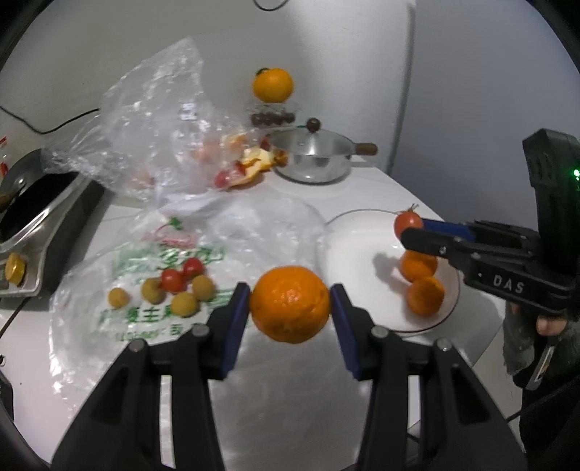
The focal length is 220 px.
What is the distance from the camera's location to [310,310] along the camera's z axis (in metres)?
0.10

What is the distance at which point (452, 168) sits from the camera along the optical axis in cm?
43.1

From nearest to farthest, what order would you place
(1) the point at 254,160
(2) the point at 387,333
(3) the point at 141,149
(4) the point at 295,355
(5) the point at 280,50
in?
(2) the point at 387,333, (4) the point at 295,355, (3) the point at 141,149, (1) the point at 254,160, (5) the point at 280,50

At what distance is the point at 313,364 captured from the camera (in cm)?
16.7

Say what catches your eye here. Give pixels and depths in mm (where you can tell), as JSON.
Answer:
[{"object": "white plate", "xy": [357, 254], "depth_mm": 262}, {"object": "flat printed plastic bag", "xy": [145, 319], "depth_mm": 186}, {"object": "pan", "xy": [33, 210]}, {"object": "big orange", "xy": [273, 84], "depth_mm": 415}, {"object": "lidded steel pot", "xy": [312, 156], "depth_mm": 350}, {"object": "orange mandarin", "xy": [290, 303], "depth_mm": 102}]

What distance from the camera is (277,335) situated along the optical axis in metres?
0.11

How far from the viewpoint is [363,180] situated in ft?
1.40

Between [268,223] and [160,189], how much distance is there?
0.14 metres

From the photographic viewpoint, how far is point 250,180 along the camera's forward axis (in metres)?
0.37

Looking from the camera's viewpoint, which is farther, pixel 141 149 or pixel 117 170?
pixel 117 170

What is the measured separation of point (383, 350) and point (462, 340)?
0.21 m

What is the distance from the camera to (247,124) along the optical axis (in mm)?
488

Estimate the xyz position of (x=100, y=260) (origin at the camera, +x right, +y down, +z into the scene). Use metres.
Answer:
(-0.234, 0.032, 0.202)

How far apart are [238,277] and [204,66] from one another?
21.12 inches

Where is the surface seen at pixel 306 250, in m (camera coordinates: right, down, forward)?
(0.018, 0.016, 0.218)

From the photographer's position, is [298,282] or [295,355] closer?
[298,282]

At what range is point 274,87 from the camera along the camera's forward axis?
1.374ft

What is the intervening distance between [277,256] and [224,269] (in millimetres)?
66
